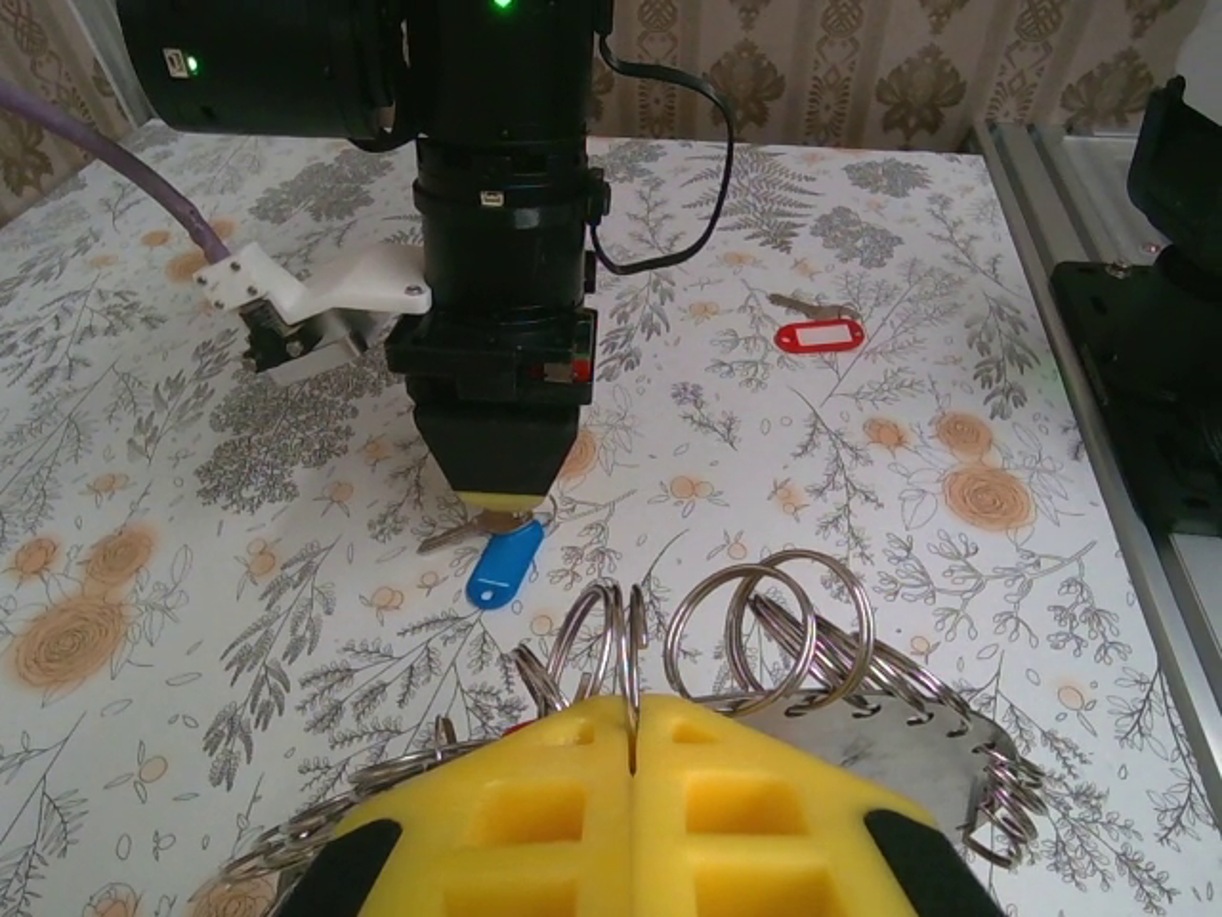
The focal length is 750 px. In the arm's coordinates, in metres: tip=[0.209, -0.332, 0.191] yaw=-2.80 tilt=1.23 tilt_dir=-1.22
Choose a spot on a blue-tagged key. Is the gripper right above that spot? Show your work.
Blue-tagged key: pixel (503, 568)
Going straight down, the gripper lands: below the image
Gap right in the image ≈ -0.059 m
Gap up in the image ≈ 0.147 m
Image right, in the arm's axes = (cos(yaw), sin(yaw)) = (cos(-2.80), sin(-2.80)) = (-0.942, -0.335)
Image up, in the arm's axes = (-sin(yaw), cos(yaw)) = (0.335, -0.942)
Move = gap right × image right + gap up × image up = -0.059 × (-0.942, -0.335) + 0.147 × (0.335, -0.942) = (0.105, -0.119) m
Goal = tip + move = (0.209, -0.332) + (0.105, -0.119) = (0.314, -0.451) m
Distance to move = √(0.105² + (-0.119)²) = 0.159 m
Lined up (within 0.02 m)? 0.159 ≥ 0.02, so no
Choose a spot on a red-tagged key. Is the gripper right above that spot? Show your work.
Red-tagged key: pixel (837, 335)
Going straight down, the gripper lands: below the image
Gap right in the image ≈ 0.113 m
Gap up in the image ≈ 0.300 m
Image right, in the arm's axes = (cos(yaw), sin(yaw)) = (cos(-2.80), sin(-2.80)) = (-0.942, -0.335)
Image up, in the arm's axes = (-sin(yaw), cos(yaw)) = (0.335, -0.942)
Move = gap right × image right + gap up × image up = 0.113 × (-0.942, -0.335) + 0.300 × (0.335, -0.942) = (-0.006, -0.320) m
Goal = tip + move = (0.209, -0.332) + (-0.006, -0.320) = (0.203, -0.652) m
Distance to move = √((-0.006)² + (-0.320)²) = 0.320 m
Lined up (within 0.02 m)? 0.320 ≥ 0.02, so no
